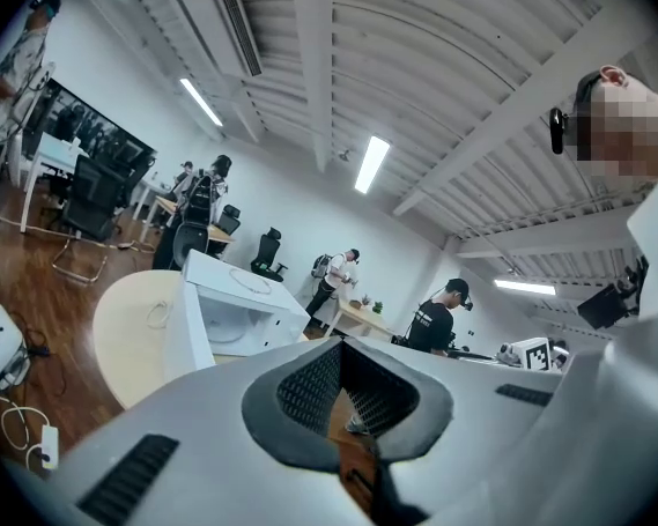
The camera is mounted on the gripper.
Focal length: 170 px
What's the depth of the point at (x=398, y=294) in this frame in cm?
Roughly 332 cm from the viewpoint.
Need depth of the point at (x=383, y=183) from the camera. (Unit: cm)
About 300 cm from the camera.
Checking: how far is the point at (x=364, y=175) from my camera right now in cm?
Depth: 202 cm.
